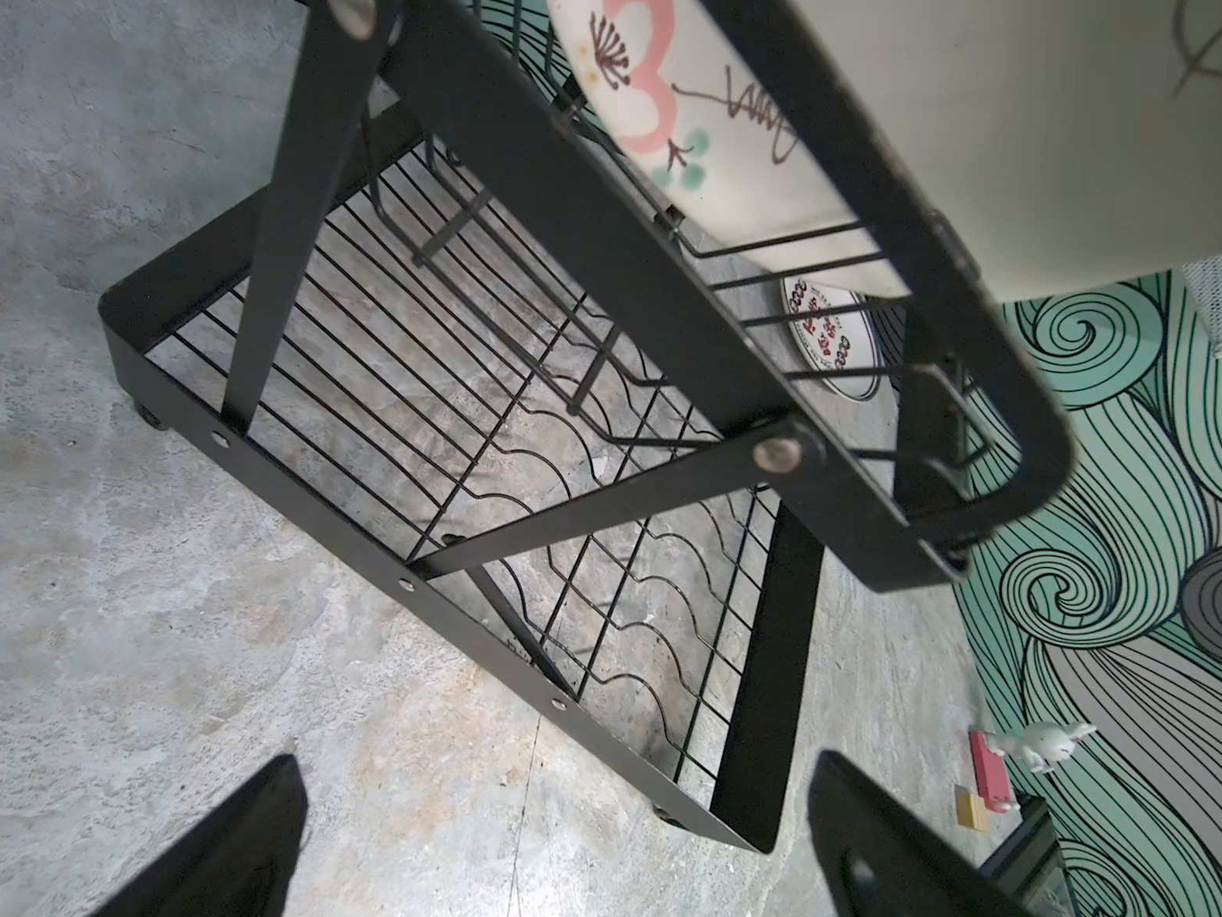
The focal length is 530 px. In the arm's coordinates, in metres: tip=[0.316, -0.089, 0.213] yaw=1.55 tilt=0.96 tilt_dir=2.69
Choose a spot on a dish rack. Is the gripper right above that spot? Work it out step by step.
Dish rack: at (482, 381)
Where the gripper would land: (335, 723)
Offset right in the picture: about 0.064 m
Offset up in the picture: about 0.195 m
Picture right, in the arm's axes = (cos(yaw), sin(yaw)) = (cos(1.55), sin(1.55)) = (0.021, 1.000)
Picture up, in the arm's axes = (-sin(yaw), cos(yaw)) = (-1.000, 0.021)
Move = offset right * picture right + offset up * picture up = 0.064 * (0.021, 1.000) + 0.195 * (-1.000, 0.021) = (-0.194, 0.068) m
Target = tip + move = (0.316, -0.089) + (-0.194, 0.068) = (0.122, -0.021) m
Length of the move = sqrt((-0.194)^2 + 0.068^2) = 0.206 m
Lined up (within 0.02 m)? 0.206 >= 0.02, so no
